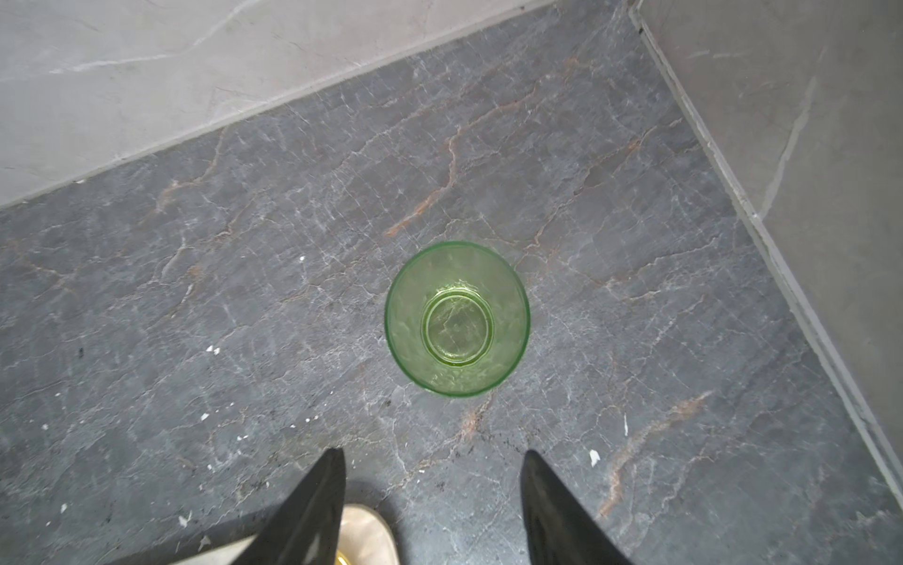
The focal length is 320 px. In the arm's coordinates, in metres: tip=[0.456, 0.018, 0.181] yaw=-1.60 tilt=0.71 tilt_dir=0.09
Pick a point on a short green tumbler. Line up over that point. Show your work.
Short green tumbler: pixel (456, 302)
Going straight down, the gripper lands at: (449, 401)
Offset right in the picture ≈ 0.007 m
Offset up in the picture ≈ 0.075 m
Picture right, in the arm's axes = (cos(yaw), sin(yaw)) = (cos(-1.60), sin(-1.60)) = (-0.029, -1.000)
Picture up, in the arm's axes = (-sin(yaw), cos(yaw)) = (1.000, -0.029)
Move = offset right × picture right + offset up × picture up = 0.007 × (-0.029, -1.000) + 0.075 × (1.000, -0.029) = (0.075, -0.009) m
Goal = tip + move = (0.456, 0.018) + (0.075, -0.009) = (0.531, 0.009) m
Length of the move = √(0.075² + (-0.009)²) = 0.076 m
Already lined up (within 0.02 m)? 0.076 ≥ 0.02, so no
